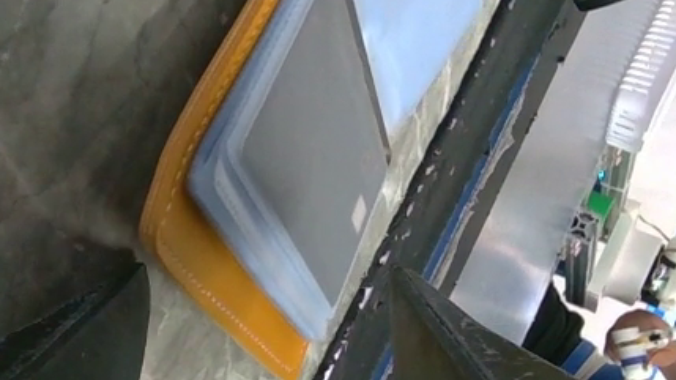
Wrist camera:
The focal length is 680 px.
**Question:** In the photo, does the black rail at 448,229 sit to the right or to the left of the fingertips?
**Answer:** right

**Question:** Is 7 cm of forward travel too little to carry the fingertips to the point where they line up with the black rail at 448,229? Reply YES or NO.
**Answer:** YES

